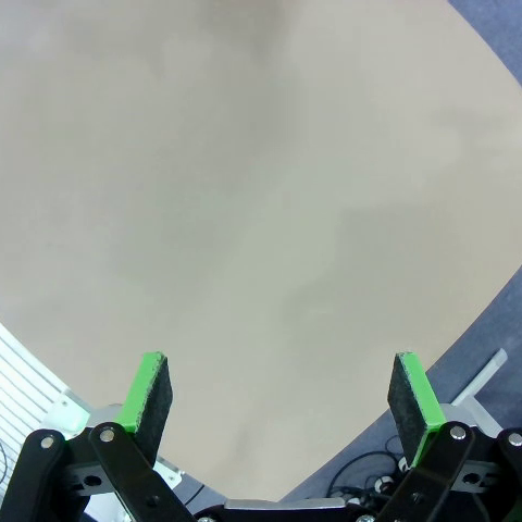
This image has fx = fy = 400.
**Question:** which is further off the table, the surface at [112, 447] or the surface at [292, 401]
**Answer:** the surface at [112, 447]

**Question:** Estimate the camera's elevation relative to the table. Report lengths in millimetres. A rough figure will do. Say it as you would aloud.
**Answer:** three hundred seventy-six millimetres

